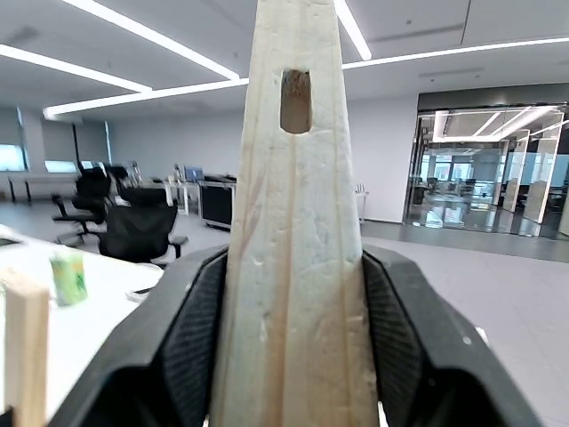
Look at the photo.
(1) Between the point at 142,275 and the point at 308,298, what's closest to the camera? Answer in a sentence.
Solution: Comparing the point at 142,275 and the point at 308,298, the smaller distance from the camera belongs to the point at 308,298.
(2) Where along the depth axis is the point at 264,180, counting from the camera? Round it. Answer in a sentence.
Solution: The estimated depth of the point at 264,180 from the camera is 4 inches.
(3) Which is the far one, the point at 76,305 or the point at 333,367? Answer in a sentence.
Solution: Of the point at 76,305 and the point at 333,367, the one sitting further away is the point at 76,305.
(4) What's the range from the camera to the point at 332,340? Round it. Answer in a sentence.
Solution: By my estimate, the point at 332,340 is 3 inches from the camera.
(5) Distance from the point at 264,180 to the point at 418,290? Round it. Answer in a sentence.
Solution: The estimated distance from the point at 264,180 to the point at 418,290 is 2 inches.
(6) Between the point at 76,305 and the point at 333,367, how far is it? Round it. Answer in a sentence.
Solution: The point at 76,305 lies at a distance from the point at 333,367 of about 32 inches.
